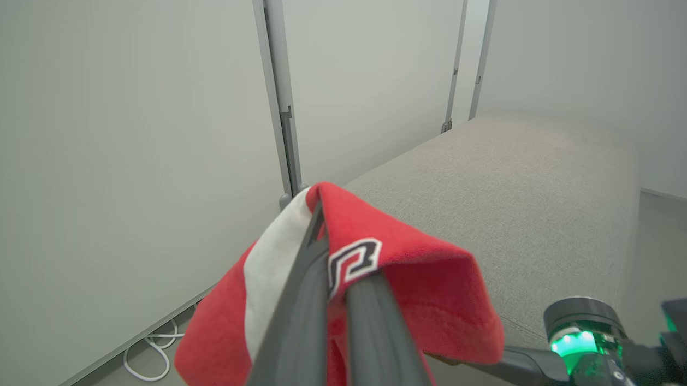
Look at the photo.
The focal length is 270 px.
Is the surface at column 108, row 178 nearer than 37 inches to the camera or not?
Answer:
yes
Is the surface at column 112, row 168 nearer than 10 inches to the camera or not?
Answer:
no
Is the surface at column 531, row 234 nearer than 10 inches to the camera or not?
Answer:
no
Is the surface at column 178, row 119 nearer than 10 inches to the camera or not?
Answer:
no
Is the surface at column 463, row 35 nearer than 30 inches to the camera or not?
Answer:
no
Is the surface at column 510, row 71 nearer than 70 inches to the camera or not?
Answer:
yes
